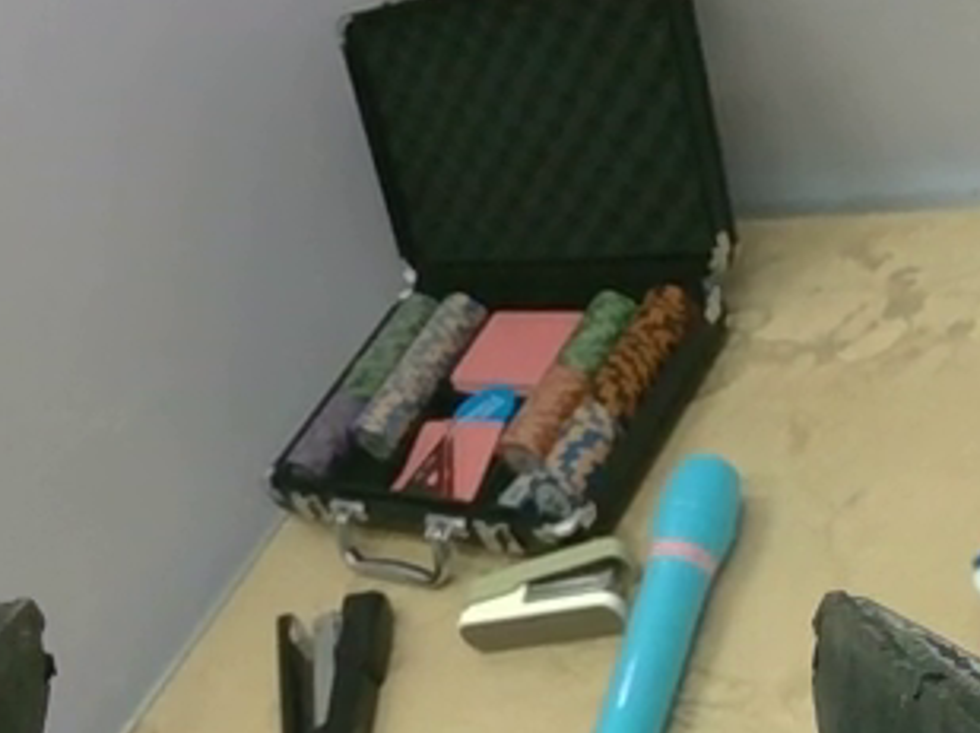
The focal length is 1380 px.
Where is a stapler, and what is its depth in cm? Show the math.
Pixel: (550, 598)
Endpoints: (465, 609), (631, 581)
Size in the image = √((631 − 465)² + (609 − 581)²) = 168 px
True size ≈ 10.0 cm
Distance from the camera = focal length × true size ÷ size in the image = 1380 × 10.0 ÷ 168 = 82.1 cm
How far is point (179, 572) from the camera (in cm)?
102.8
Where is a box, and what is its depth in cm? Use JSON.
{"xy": [531, 90], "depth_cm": 92.9}
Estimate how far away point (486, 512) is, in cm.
83.9
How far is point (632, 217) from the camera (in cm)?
92.3
